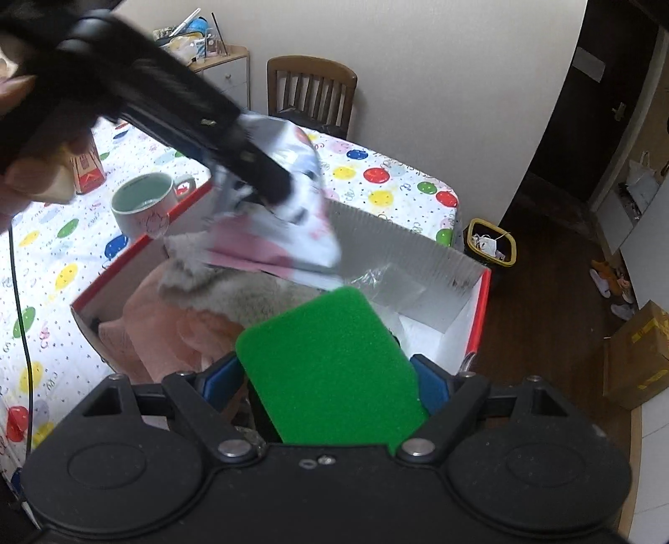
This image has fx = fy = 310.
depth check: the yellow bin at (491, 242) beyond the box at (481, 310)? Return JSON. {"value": true}
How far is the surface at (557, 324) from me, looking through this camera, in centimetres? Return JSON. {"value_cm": 122.2}
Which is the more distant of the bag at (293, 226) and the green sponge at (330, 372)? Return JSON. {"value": "bag"}
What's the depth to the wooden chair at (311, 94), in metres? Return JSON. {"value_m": 1.108}
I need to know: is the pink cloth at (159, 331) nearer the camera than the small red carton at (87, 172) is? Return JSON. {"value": true}
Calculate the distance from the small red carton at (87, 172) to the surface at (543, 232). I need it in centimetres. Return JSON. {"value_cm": 223.4}
